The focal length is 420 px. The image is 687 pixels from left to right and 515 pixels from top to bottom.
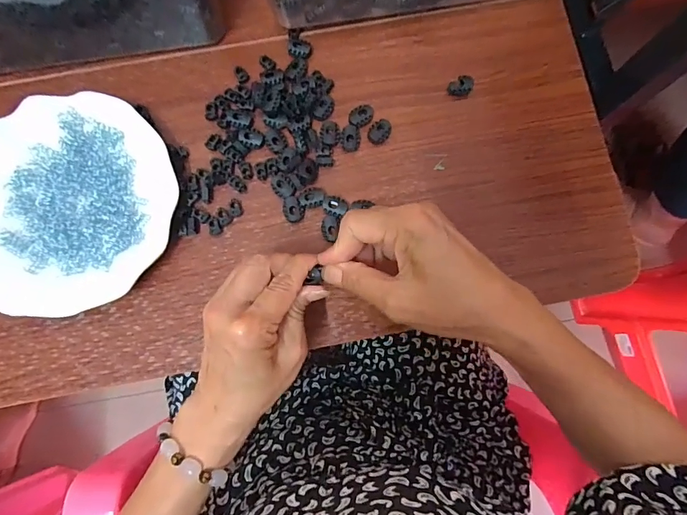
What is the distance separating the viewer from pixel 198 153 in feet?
1.230

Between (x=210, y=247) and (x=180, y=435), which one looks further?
(x=210, y=247)

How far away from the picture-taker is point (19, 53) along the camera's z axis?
365mm

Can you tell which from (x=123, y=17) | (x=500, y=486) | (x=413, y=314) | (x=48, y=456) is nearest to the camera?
(x=413, y=314)

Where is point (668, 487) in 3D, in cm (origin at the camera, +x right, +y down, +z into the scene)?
(20.3, 14.4, 26.2)

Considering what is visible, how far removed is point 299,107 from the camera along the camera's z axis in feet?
1.199

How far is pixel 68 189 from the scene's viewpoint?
0.352 m

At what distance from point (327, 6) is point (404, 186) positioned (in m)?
0.173

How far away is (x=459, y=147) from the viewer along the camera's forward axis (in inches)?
14.74

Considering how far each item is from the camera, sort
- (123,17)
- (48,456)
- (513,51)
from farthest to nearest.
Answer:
(48,456)
(513,51)
(123,17)

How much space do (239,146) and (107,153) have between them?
11.3 cm

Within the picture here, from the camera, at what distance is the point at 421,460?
35.4 centimetres

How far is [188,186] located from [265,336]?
176 mm

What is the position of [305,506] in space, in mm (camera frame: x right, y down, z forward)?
(-24, 155, 259)

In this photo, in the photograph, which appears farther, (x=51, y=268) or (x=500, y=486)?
(x=500, y=486)

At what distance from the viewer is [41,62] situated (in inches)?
14.94

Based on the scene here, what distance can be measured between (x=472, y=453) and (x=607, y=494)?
0.675 feet

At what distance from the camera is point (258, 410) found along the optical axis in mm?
280

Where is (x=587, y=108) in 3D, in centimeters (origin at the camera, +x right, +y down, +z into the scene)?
(22.2, -13.6, 38.1)

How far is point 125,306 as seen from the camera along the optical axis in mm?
349

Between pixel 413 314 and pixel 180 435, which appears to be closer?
pixel 413 314

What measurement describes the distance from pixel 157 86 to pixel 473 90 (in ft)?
0.973

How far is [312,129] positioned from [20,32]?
0.815 ft
